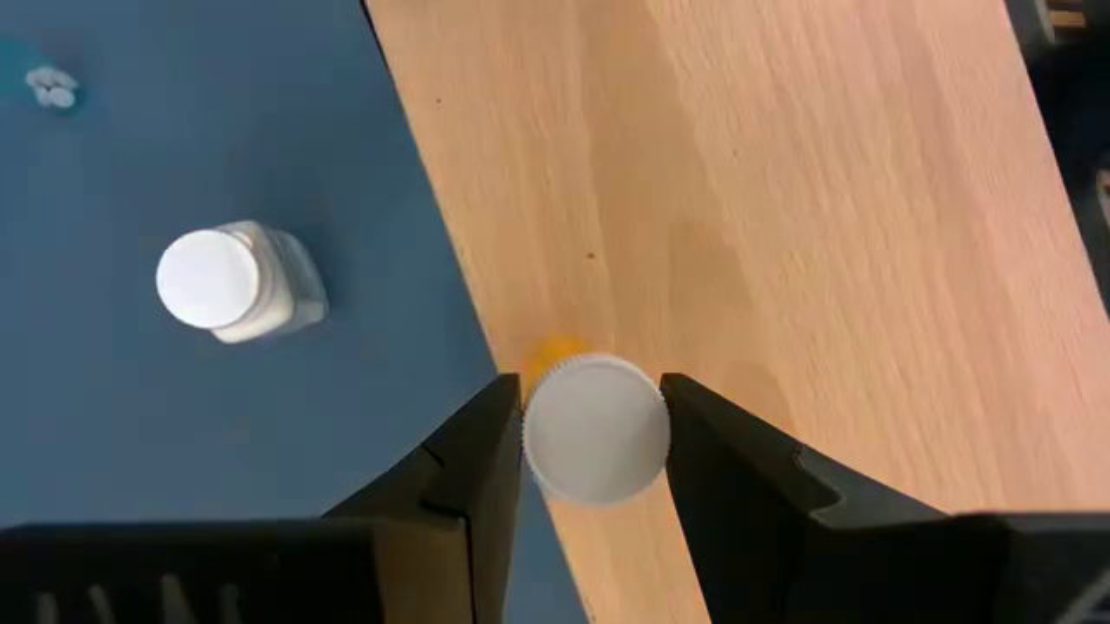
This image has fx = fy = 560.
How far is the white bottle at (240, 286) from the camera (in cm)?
23.9
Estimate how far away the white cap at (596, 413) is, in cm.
9.4
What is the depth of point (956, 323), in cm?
18.0
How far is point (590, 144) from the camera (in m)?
0.169
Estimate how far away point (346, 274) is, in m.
0.304
